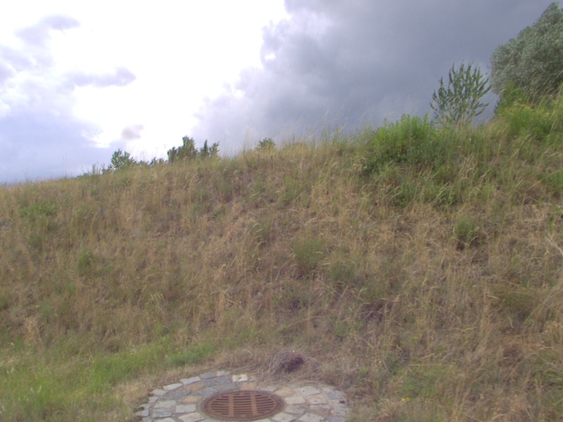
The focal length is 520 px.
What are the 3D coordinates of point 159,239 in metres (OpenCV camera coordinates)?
(-2.30, 0.52, 9.79)

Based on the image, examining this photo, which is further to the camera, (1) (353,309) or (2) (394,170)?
(2) (394,170)

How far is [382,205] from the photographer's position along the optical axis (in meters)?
8.42

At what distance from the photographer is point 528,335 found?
5.53m

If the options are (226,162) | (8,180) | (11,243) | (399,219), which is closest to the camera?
(399,219)

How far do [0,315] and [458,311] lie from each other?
7.84 meters

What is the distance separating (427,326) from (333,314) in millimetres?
1210

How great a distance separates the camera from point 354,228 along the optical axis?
8.21 m

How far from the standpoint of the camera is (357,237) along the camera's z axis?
7880 mm

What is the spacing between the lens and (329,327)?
6324 mm

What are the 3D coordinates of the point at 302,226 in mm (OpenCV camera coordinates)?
(329, 248, 8429)

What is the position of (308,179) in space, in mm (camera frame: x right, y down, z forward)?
(514, -576, 10044)

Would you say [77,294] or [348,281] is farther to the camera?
[77,294]

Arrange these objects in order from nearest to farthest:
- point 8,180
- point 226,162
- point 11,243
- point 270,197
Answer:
point 270,197
point 226,162
point 11,243
point 8,180

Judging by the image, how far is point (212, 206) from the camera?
33.8 ft

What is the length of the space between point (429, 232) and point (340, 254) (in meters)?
1.29

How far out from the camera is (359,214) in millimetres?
8514

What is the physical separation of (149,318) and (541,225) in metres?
5.57

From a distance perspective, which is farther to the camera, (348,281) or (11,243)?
(11,243)

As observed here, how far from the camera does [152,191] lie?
11.7 m

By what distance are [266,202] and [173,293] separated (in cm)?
267

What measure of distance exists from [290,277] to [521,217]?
10.7ft

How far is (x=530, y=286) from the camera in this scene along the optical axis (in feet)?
20.1
